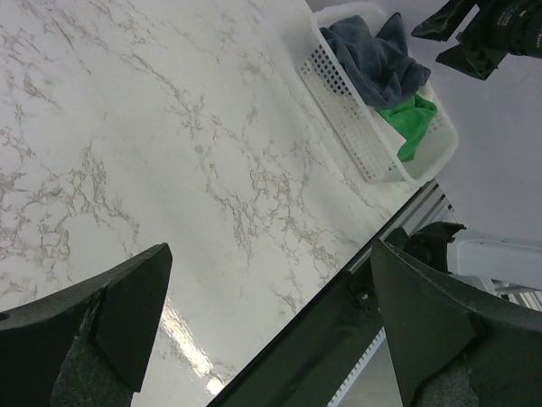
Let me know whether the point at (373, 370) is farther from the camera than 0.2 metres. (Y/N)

Y

